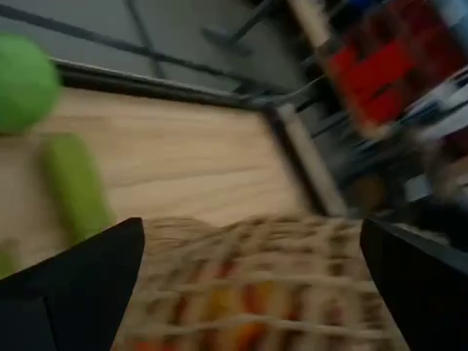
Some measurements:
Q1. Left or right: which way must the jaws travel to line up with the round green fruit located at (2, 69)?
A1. left

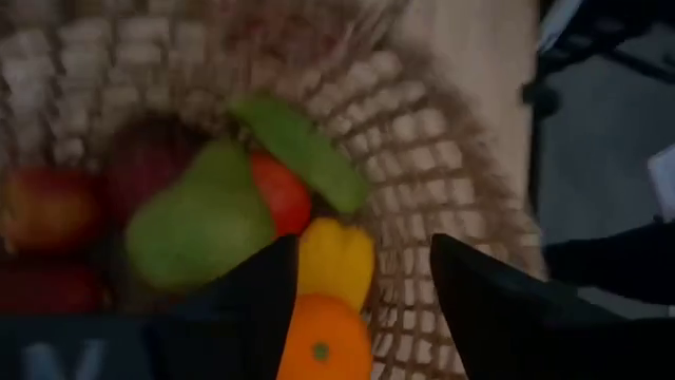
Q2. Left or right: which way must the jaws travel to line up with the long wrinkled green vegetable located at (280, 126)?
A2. left

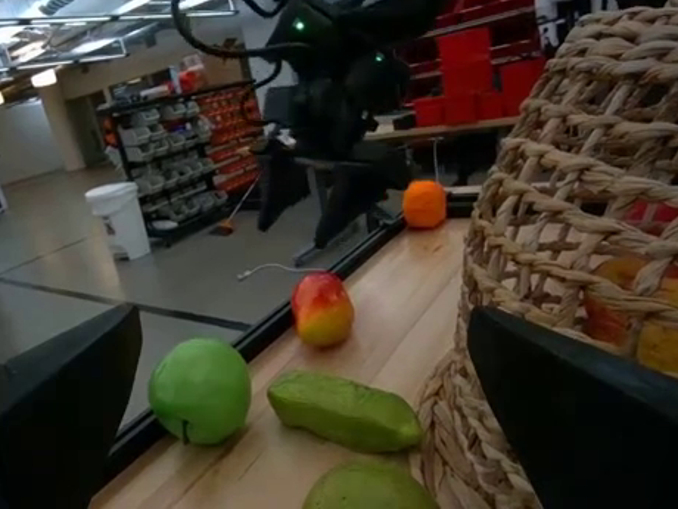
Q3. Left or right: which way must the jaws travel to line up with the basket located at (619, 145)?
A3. right

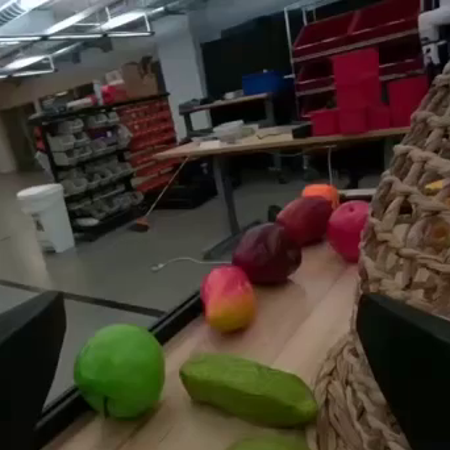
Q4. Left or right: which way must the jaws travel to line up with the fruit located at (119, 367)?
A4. left

